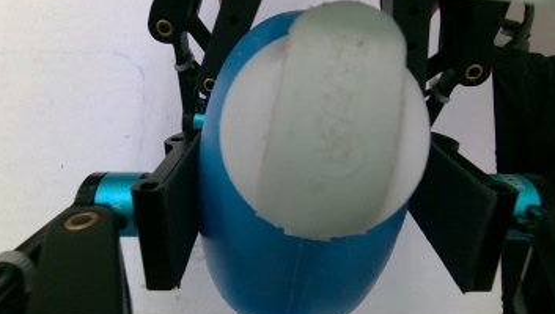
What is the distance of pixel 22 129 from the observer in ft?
0.96

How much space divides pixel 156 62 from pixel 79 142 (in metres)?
0.10

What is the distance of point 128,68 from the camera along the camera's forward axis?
0.30 metres

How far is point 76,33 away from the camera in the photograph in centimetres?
30.0

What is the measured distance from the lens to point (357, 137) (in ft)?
0.21

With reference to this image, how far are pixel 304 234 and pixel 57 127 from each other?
294 mm

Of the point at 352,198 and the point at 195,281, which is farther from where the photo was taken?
the point at 195,281

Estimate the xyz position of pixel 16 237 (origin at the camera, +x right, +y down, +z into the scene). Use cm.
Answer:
(-21.8, 6.8, 28.5)

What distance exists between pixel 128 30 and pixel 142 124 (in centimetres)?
8.7

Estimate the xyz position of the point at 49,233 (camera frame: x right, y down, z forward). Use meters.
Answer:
(-0.044, 0.015, 0.066)

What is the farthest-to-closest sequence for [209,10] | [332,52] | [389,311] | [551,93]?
[551,93] → [209,10] → [389,311] → [332,52]

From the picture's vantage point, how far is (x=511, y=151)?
1.251 feet

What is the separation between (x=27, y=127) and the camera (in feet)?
0.96

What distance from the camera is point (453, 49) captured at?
13.4 centimetres

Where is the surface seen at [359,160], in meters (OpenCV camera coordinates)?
(0.016, 0.001, 0.066)

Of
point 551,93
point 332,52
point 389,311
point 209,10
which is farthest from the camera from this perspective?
point 551,93

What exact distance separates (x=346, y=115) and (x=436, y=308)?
27.5cm

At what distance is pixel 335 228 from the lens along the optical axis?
3.20 inches

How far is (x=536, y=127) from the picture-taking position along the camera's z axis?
373mm

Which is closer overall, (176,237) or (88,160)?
(176,237)

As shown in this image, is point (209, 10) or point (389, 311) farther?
point (209, 10)

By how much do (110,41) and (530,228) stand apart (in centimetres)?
32.6

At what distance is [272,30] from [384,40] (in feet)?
0.10
